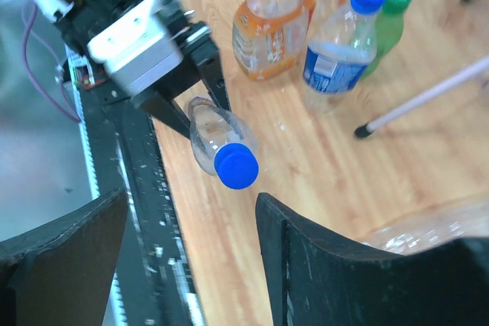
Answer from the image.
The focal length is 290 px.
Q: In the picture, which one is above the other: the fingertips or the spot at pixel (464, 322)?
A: the fingertips
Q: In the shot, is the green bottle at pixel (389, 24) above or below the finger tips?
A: above
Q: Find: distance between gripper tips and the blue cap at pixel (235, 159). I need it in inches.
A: 2.7 in
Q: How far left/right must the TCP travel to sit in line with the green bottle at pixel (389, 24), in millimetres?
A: right: 250 mm
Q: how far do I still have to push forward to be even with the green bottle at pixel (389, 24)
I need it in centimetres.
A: 29.7 cm
